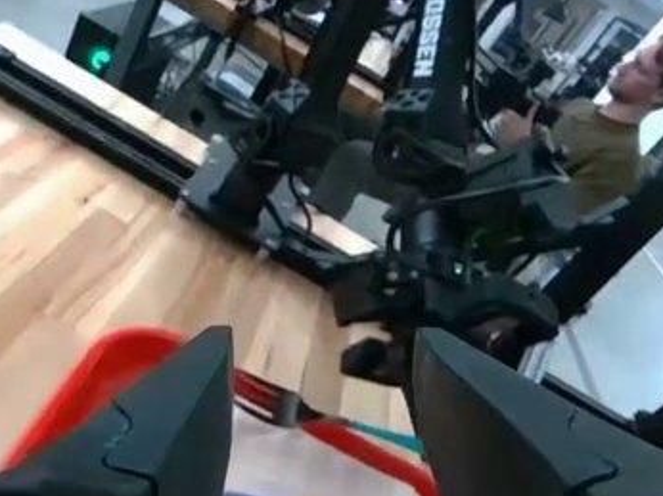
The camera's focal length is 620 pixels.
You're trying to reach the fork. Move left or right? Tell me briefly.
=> Left, I think.
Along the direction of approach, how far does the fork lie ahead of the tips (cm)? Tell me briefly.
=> Something like 34.2 centimetres.
